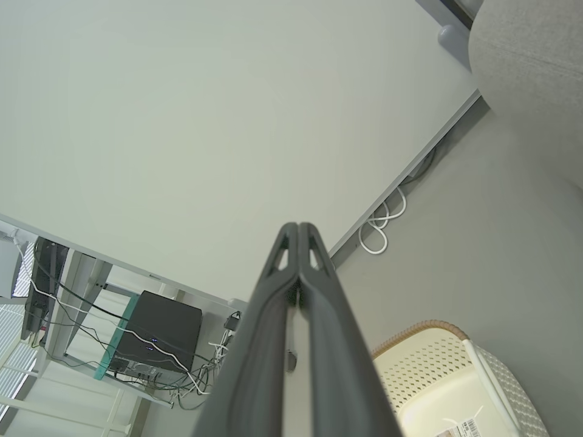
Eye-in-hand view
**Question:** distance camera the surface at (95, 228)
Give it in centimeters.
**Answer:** 83 cm

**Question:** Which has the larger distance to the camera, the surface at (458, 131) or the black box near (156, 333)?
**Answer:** The black box near (156, 333)

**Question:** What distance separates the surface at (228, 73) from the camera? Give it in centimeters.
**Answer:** 62 cm

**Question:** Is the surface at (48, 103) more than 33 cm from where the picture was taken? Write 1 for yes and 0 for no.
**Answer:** 1

